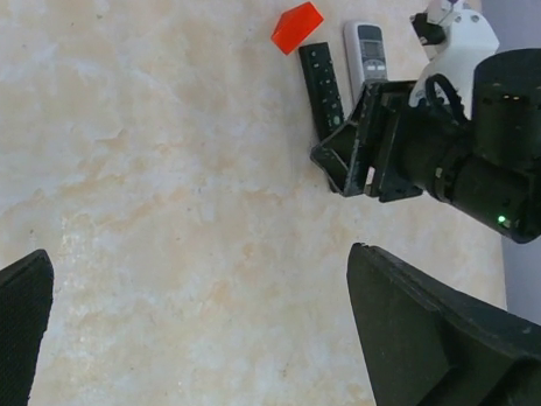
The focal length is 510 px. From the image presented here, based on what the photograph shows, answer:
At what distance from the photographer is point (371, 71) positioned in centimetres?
56.7

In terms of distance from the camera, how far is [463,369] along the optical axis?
93mm

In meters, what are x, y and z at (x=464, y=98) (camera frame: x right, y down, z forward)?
(0.149, -0.082, 0.411)

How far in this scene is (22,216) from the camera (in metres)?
0.31

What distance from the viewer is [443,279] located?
0.69m

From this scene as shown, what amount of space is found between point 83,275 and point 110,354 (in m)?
0.06

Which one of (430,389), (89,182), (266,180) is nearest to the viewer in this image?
(430,389)

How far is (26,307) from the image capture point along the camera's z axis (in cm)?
11.5

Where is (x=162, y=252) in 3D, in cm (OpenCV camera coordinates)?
(-8.5, 3.9, 38.9)

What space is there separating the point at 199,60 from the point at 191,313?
211 millimetres

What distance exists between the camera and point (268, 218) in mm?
471

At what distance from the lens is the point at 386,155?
1.360 feet

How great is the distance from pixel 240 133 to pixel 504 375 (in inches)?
15.22

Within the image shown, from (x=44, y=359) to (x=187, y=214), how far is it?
0.15 meters

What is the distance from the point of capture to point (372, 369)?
0.449ft

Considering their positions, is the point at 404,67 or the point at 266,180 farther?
the point at 404,67

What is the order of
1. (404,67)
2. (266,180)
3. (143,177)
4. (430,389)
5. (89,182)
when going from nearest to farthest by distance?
(430,389) < (89,182) < (143,177) < (266,180) < (404,67)

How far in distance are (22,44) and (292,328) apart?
33.7 centimetres

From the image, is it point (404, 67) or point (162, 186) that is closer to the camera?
point (162, 186)

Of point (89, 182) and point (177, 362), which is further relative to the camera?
point (177, 362)

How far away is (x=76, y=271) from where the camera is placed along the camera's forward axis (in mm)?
338

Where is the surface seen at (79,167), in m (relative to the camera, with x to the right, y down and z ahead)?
(-0.135, -0.025, 0.343)

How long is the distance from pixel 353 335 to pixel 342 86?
0.27m
